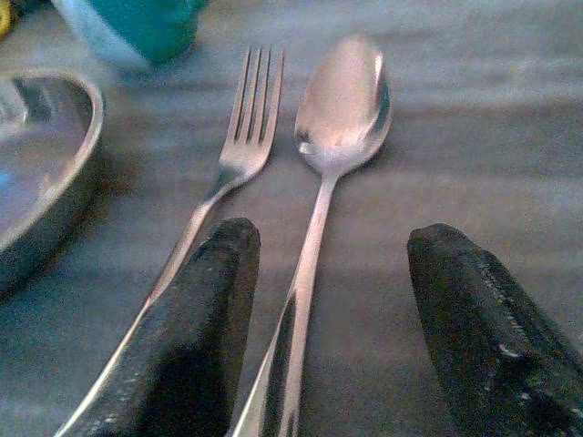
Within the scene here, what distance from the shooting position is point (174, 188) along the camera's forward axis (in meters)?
0.163

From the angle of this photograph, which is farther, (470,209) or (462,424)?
(470,209)

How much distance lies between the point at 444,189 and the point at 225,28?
0.201m

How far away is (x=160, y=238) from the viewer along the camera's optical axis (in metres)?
0.146

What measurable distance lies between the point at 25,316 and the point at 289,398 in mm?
106

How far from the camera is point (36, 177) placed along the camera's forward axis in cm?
18.3

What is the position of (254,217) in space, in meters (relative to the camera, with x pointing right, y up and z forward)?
(-0.015, -0.002, 0.145)

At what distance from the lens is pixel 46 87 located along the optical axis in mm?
201

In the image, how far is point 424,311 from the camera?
0.095 meters

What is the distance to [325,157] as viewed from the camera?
0.150 meters

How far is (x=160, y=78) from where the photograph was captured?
0.228 m

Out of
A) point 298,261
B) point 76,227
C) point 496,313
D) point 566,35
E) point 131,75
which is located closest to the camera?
point 496,313

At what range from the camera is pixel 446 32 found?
20.3cm

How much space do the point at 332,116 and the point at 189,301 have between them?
0.111 metres

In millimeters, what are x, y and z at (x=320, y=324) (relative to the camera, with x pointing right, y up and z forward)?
(9, -34, 113)

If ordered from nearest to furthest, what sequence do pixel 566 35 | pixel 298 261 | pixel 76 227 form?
1. pixel 298 261
2. pixel 76 227
3. pixel 566 35

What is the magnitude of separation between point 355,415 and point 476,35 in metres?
0.198

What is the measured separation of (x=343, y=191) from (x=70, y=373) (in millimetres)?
115

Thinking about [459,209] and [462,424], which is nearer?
[462,424]

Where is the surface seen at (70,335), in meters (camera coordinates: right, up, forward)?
(-0.078, -0.043, 0.128)

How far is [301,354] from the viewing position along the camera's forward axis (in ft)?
0.349

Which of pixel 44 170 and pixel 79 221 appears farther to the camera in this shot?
pixel 44 170

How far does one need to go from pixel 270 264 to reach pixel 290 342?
0.030m
